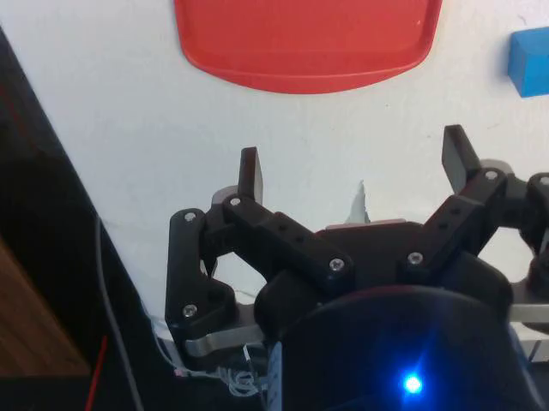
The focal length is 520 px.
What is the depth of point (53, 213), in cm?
124.7
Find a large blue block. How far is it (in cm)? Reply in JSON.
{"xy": [530, 61], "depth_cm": 50.8}
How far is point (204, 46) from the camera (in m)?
0.552
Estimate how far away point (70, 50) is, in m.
0.565
